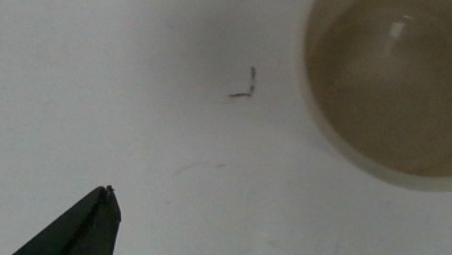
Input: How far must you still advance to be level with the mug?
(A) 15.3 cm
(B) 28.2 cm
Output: (A) 15.3 cm
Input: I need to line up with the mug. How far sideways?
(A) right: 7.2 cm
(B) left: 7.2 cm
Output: (A) right: 7.2 cm
